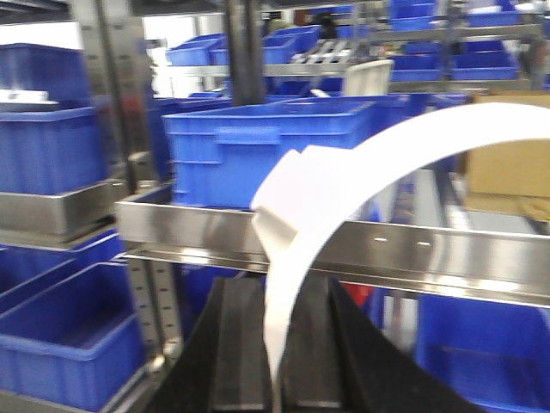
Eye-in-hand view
Checking: how far is the spot at pixel (309, 122) from my camera right now? Answer: 0.665 metres
Identify the one closer to the camera: the spot at pixel (462, 305) or the spot at pixel (100, 77). Answer: The spot at pixel (100, 77)
how far away is the spot at pixel (235, 15) from the camera in this shot Answer: 1.199 metres
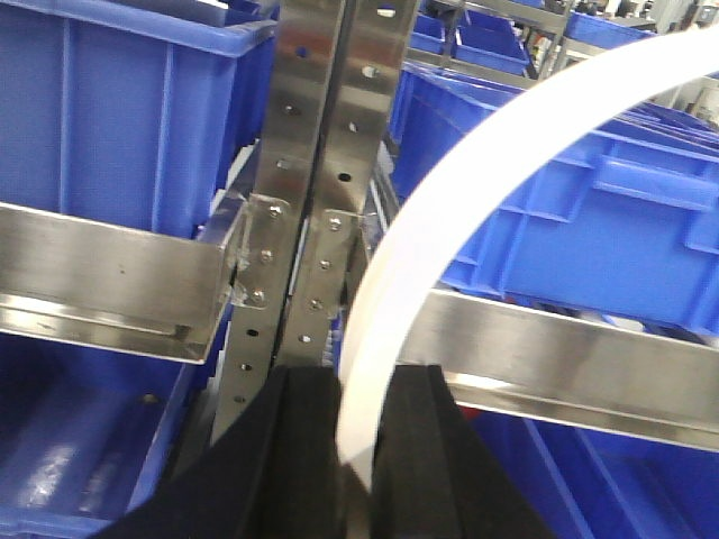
Checking: how far is the spot at pixel (644, 340) from my camera right now? Answer: 0.432 metres
Identify the one closer to the camera: the spot at pixel (30, 273) or the spot at pixel (293, 39). Answer: The spot at pixel (30, 273)
how far away is the spot at pixel (597, 190) from the camera in this shot Answer: 0.473 metres
